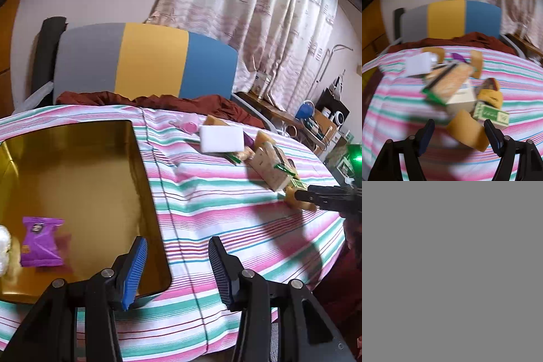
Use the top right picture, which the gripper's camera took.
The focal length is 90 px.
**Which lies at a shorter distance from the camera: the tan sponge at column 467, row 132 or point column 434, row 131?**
the tan sponge at column 467, row 132

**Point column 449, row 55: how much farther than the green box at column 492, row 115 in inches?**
By about 7.1 inches.

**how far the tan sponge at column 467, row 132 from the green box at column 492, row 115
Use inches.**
Estimated: 2.7 inches.

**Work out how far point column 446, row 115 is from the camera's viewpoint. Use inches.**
It's 6.9 inches away.

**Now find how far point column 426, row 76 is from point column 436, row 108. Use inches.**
Approximately 3.5 inches.

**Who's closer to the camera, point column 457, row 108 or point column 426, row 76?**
That would be point column 457, row 108.

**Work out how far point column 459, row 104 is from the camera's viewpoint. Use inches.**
About 5.4 inches.

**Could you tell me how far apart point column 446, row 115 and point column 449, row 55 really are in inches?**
That's roughly 9.4 inches.

